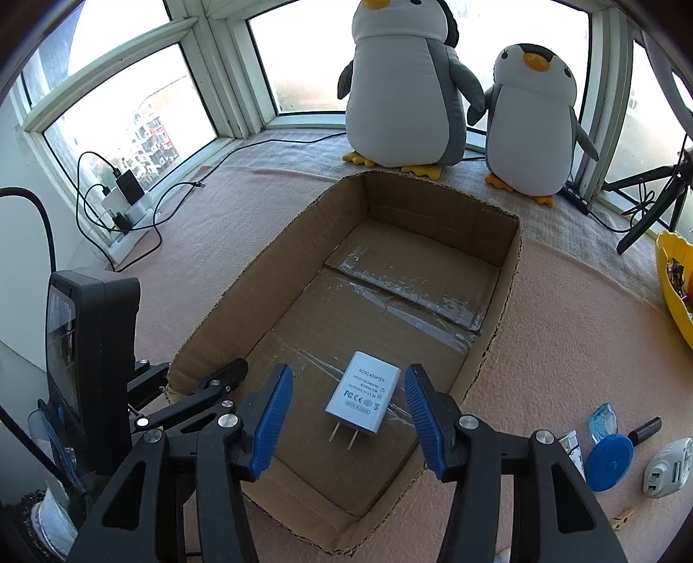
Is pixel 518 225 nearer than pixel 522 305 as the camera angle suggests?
Yes

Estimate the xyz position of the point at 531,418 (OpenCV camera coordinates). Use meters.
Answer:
(0.142, 0.091, 0.156)

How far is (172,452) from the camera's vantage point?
6.1cm

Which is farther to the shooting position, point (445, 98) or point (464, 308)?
point (445, 98)

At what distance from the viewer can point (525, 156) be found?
0.24 metres

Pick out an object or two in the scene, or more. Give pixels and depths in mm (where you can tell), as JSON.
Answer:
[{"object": "white plug", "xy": [667, 472]}, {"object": "white power adapter", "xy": [362, 399], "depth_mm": 162}, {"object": "blue disc", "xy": [611, 462]}, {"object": "pink cloth", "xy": [563, 328], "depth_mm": 187}]

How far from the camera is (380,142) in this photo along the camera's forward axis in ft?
1.04

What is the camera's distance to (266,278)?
0.21 metres

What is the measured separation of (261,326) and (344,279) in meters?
0.09

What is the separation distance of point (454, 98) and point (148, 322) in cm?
48.1

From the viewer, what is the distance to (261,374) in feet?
0.68

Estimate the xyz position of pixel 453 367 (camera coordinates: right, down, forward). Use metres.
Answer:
(0.080, 0.051, 0.188)

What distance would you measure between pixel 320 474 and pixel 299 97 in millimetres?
669

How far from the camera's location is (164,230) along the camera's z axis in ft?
1.25

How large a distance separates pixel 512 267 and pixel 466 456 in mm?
144

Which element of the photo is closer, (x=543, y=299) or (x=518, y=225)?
(x=518, y=225)

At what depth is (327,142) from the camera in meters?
0.44

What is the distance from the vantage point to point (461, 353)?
193 millimetres
